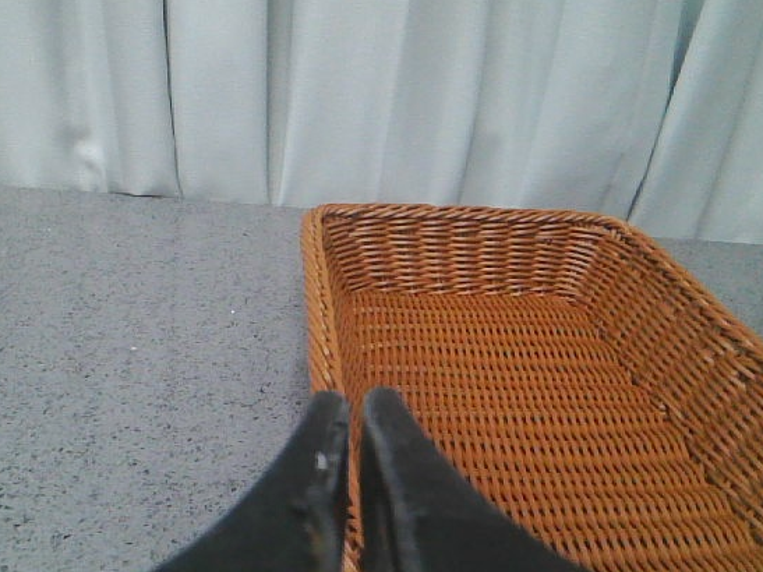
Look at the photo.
How far ahead along the tool axis is the brown basket at (580,377) from the TCP? Use cm. Roughly is fine. 27 centimeters
Which way is the brown basket at (580,377) from the fingertips, left or right, and how far? Use cm. Roughly is fine. right: 14 centimeters
